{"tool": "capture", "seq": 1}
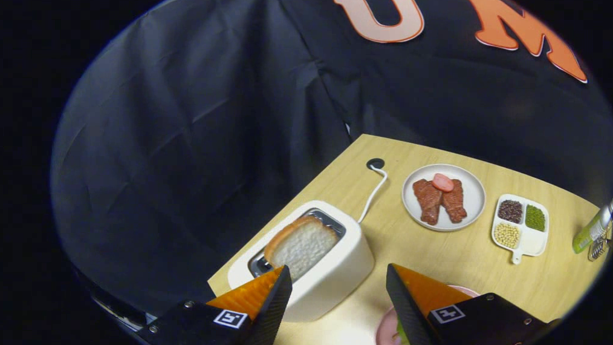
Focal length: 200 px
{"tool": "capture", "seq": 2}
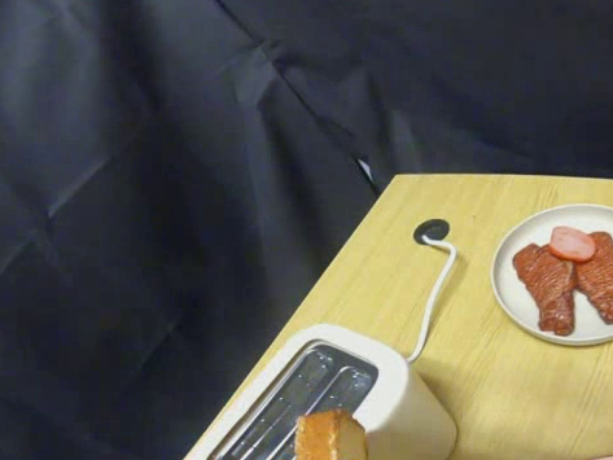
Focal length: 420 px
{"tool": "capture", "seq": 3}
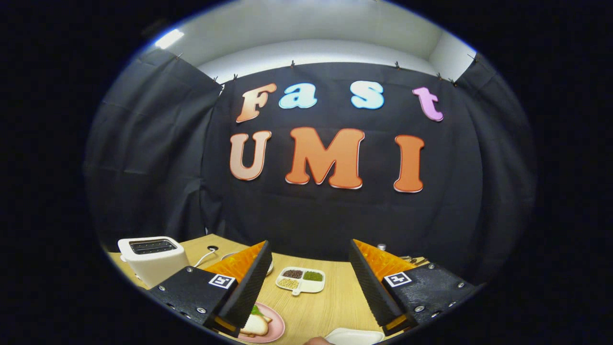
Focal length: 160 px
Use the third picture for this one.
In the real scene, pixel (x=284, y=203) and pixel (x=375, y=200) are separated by 46.3 centimeters, point to point.
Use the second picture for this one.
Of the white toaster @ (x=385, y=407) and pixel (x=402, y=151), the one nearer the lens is the white toaster @ (x=385, y=407).
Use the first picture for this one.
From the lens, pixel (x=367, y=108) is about 92.6 centimeters away.
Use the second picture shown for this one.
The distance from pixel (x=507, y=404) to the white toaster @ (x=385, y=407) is 19.1 centimeters.
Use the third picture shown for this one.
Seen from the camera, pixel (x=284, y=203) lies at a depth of 80.9 centimeters.
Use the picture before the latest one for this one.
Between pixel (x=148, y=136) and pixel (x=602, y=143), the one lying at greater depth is pixel (x=148, y=136).
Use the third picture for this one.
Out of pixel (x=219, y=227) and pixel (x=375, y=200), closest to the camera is pixel (x=375, y=200).
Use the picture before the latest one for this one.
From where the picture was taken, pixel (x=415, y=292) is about 54.6 centimeters away.
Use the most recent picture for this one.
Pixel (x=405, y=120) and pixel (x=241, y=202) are 111.4 centimeters apart.
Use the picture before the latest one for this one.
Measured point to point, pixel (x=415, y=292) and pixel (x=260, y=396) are 30.0 centimeters apart.
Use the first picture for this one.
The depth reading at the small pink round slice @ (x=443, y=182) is 38.8 centimeters.
